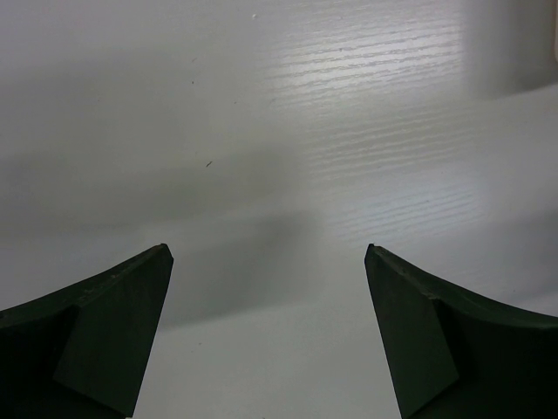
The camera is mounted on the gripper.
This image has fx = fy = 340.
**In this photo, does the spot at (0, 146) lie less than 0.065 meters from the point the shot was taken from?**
no

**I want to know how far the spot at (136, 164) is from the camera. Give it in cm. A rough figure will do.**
17 centimeters

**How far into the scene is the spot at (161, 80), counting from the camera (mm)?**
161 millimeters

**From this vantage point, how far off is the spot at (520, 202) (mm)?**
212 millimeters

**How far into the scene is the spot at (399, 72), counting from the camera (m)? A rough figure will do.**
0.18 meters

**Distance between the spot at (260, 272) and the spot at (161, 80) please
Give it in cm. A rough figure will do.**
12 centimeters

